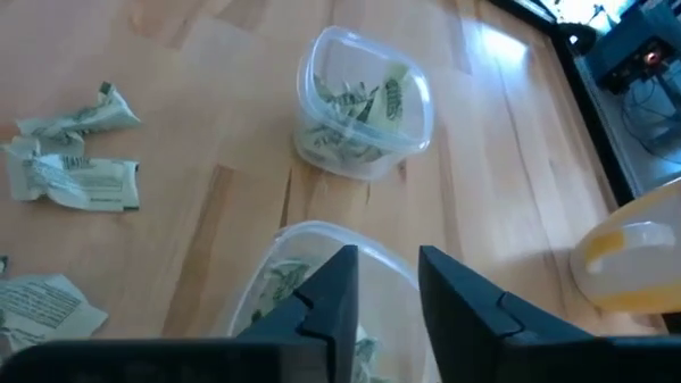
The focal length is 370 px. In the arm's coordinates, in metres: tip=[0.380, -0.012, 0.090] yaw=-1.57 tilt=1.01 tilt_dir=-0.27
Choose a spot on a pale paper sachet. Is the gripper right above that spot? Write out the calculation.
Pale paper sachet: pixel (89, 183)
Spot straight below the gripper: (303, 345)
Offset right in the picture ≈ -0.116 m
Offset up in the picture ≈ 0.061 m
Picture right, in the arm's axes = (cos(yaw), sin(yaw)) = (cos(-1.57), sin(-1.57)) = (0.001, -1.000)
Picture up, in the arm's axes = (-sin(yaw), cos(yaw)) = (1.000, 0.001)
Move = offset right * picture right + offset up * picture up = -0.116 * (0.001, -1.000) + 0.061 * (1.000, 0.001) = (0.061, 0.116) m
Target = tip + move = (0.380, -0.012) + (0.061, 0.116) = (0.441, 0.104) m
Distance to move = sqrt(0.061^2 + 0.116^2) = 0.131 m
Lined up (within 0.02 m)? 0.131 >= 0.02, so no
